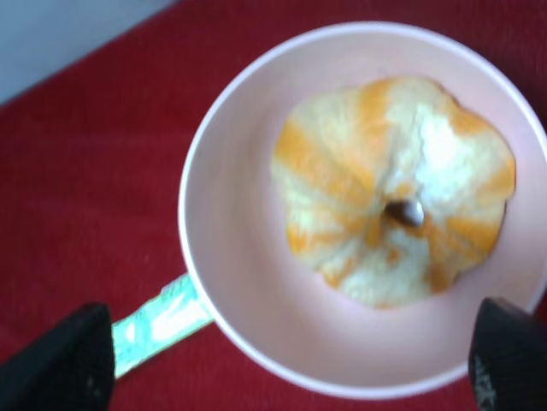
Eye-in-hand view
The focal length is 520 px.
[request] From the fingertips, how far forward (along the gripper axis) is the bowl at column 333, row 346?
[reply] 90 mm along the approach axis.
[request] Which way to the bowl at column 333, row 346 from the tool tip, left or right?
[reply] Right, as far as I can tell.
